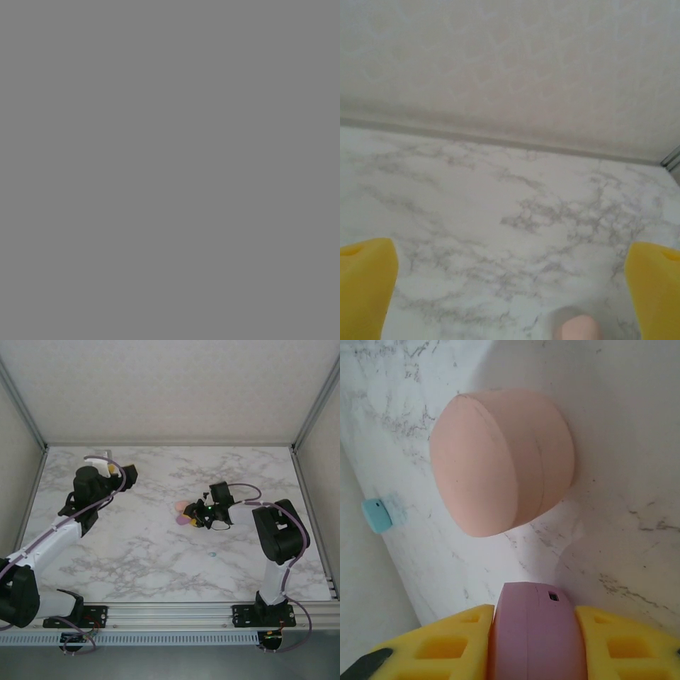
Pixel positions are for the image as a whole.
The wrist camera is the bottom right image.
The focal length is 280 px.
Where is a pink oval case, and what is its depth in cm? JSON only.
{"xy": [501, 471], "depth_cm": 6.7}
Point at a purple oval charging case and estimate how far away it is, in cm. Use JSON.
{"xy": [534, 637], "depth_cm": 7.3}
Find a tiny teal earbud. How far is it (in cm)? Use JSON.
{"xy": [377, 515], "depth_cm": 40.0}
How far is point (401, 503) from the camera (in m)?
0.304
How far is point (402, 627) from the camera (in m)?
0.677
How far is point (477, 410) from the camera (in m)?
0.066
